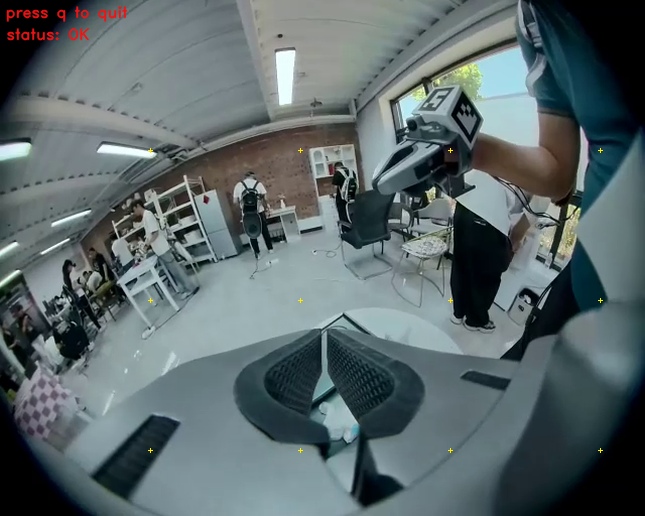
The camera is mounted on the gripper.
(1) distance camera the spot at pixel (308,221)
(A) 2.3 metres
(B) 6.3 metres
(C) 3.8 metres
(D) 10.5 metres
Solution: (B) 6.3 metres
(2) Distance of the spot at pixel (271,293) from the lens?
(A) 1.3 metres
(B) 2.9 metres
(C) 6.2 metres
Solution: (B) 2.9 metres
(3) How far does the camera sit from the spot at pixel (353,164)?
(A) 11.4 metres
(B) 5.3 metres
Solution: (B) 5.3 metres
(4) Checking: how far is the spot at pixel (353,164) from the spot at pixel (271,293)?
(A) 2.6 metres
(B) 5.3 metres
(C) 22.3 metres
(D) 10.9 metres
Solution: (B) 5.3 metres
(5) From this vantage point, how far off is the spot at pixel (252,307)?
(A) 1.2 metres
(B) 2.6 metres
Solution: (B) 2.6 metres
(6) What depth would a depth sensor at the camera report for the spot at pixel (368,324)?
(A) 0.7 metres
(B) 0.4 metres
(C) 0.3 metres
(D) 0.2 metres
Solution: (A) 0.7 metres
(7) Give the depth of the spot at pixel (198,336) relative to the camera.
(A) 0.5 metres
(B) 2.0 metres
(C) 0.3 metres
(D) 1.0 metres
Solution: (B) 2.0 metres
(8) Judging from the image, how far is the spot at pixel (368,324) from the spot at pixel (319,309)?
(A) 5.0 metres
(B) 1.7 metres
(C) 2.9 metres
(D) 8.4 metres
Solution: (B) 1.7 metres
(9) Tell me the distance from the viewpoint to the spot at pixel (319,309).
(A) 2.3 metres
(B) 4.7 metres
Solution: (A) 2.3 metres
